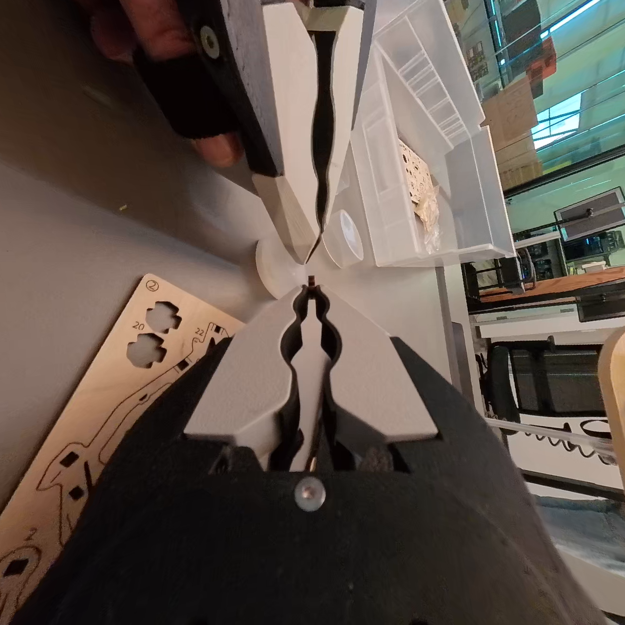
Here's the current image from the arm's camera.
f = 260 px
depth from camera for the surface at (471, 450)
6.1 cm
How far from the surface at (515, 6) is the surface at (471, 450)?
601.8 cm
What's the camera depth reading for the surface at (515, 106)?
241.1 cm
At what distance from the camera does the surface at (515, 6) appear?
351.1 cm
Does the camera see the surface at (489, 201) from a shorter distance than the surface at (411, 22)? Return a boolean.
False
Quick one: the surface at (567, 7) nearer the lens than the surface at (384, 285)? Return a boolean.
False
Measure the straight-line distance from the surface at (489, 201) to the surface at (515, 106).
305.9 cm
